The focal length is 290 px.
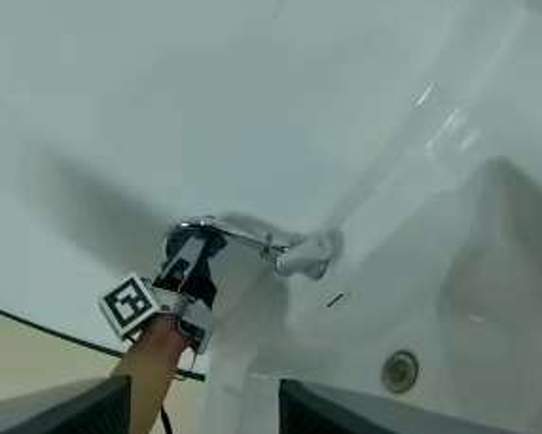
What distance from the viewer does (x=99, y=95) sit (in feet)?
1.19

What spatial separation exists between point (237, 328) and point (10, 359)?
934mm

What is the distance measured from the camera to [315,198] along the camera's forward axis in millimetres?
470

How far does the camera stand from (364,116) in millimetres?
386

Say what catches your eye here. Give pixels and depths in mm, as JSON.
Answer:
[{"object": "faucet", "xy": [262, 241], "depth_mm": 467}]

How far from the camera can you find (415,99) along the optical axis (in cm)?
36.1

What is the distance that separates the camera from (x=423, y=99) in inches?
14.06

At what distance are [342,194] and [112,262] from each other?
524mm

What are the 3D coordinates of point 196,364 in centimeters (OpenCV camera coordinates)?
(-25.1, 52.8, 91.0)

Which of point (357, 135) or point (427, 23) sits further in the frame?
point (357, 135)

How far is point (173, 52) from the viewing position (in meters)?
0.33

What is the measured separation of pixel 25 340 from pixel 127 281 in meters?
0.97

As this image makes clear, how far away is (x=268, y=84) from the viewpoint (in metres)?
0.36

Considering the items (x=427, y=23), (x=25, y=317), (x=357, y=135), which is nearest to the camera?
(x=427, y=23)

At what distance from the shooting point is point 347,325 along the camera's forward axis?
0.46 meters

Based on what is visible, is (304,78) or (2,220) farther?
(2,220)

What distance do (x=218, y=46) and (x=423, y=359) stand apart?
0.51 metres

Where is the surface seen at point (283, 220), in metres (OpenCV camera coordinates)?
(0.022, 0.006, 0.505)
